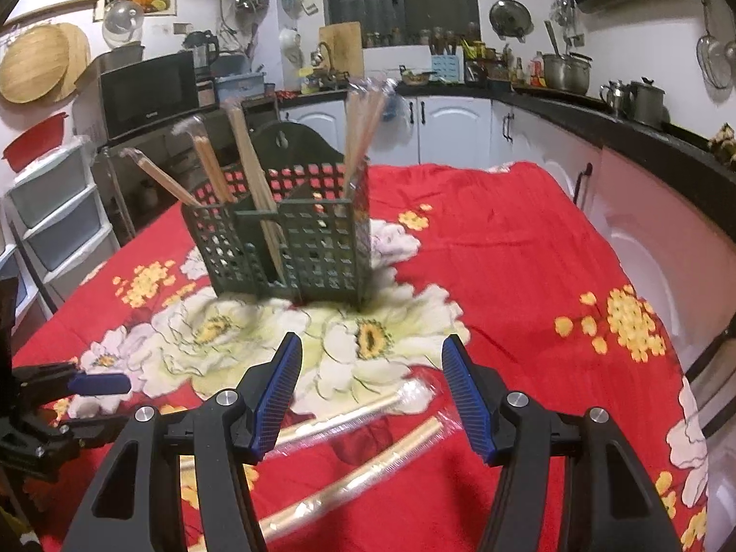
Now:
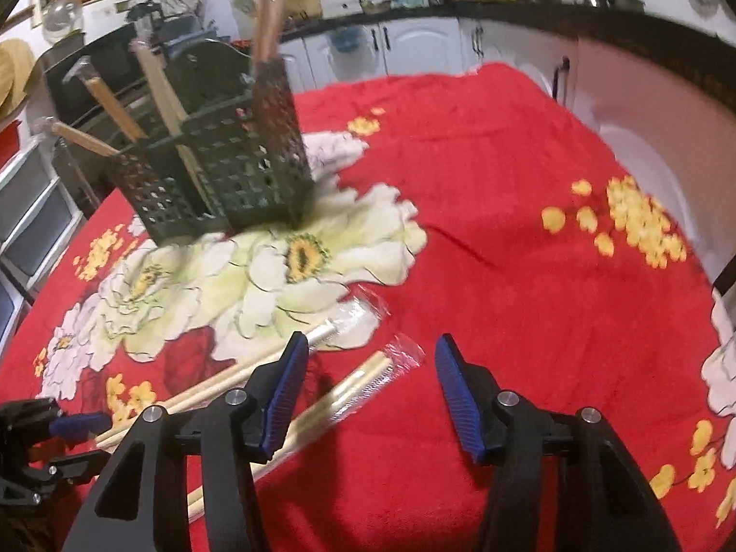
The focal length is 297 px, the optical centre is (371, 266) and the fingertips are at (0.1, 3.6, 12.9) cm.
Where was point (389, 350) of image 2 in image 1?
[440, 416]
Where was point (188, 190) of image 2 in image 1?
[264, 257]
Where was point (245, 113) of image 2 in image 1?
[340, 213]
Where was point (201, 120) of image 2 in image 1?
[297, 207]
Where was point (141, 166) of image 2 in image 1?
[223, 225]
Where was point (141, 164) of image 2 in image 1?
[224, 224]
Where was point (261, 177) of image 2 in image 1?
[338, 265]
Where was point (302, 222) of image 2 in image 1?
[365, 307]
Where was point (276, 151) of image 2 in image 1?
[356, 246]
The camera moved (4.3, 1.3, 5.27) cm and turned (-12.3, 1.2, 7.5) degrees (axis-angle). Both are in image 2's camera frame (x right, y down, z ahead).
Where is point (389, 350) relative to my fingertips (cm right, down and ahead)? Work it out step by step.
In image 1: (440, 416)
Lens distortion: too large to triangulate
Estimated depth ≈ 13.8 cm
Right of the camera = (x - centre x) · depth / focal length = (389 - 371) · 13.8 / 297 = 0.8 cm
Down from the camera = (y - centre y) · depth / focal length = (350 - 266) · 13.8 / 297 = 3.9 cm
From the fingertips = (right, down, depth) - fingertips = (0.8, 3.9, 13.8) - (0.1, 3.6, 12.9) = (0.7, 0.3, 0.9) cm
Between the fingers? maybe
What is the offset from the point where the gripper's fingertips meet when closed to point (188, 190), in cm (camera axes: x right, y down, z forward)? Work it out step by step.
In image 1: (264, 257)
Lens distortion: too large to triangulate
Estimated depth ≈ 21.1 cm
Right of the camera ≈ -15.5 cm
Down from the camera ≈ -6.5 cm
From the fingertips = (right, down, depth) - fingertips = (-15.5, -6.5, 21.1) - (0.1, 3.6, 12.9) = (-15.6, -10.1, 8.2) cm
Between the fingers? no
